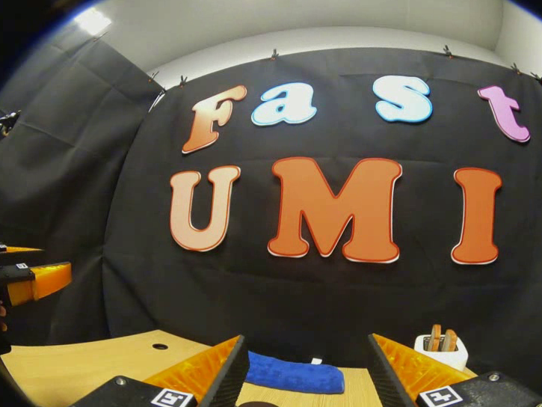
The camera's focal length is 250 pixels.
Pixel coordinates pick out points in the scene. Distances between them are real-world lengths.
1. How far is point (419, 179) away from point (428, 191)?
4.4 centimetres
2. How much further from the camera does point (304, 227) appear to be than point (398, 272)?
12.1 centimetres
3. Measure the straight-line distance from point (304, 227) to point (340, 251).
11.7 centimetres
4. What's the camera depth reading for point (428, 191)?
52.1 centimetres
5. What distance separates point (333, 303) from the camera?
55.8 centimetres
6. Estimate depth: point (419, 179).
53.9 centimetres
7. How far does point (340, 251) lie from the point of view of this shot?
57.8 centimetres
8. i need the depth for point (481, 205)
44.5 centimetres
